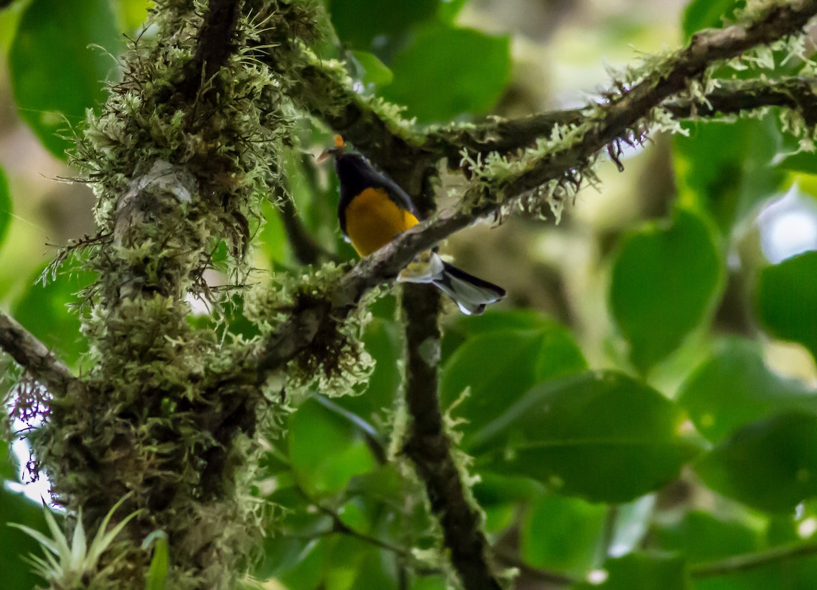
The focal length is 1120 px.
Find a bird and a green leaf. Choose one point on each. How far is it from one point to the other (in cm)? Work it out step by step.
Bird: pixel (393, 217), depth: about 65.0 cm
Green leaf: pixel (588, 437), depth: about 61.8 cm
Gap across the image: about 16.4 cm
Depth gap = 65.0 - 61.8 = 3.2 cm
Straight-line distance = sqrt(gap across the image^2 + depth gap^2) = sqrt(16.4^2 + 3.2^2) = 16.7 cm
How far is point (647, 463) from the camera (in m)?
0.616
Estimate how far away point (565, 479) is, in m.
0.621
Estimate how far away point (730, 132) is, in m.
0.702
